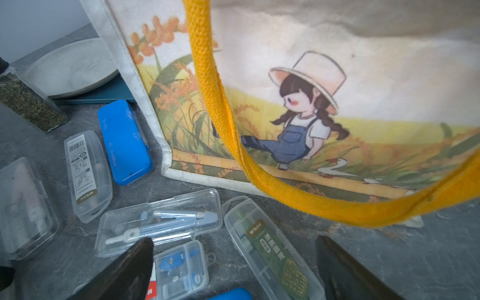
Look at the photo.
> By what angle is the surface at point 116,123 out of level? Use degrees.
2
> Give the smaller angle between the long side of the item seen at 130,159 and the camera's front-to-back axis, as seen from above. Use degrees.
33
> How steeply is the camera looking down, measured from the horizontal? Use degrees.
57
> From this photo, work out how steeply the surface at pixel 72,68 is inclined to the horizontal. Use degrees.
3
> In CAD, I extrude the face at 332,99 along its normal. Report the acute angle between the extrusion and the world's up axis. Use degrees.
79
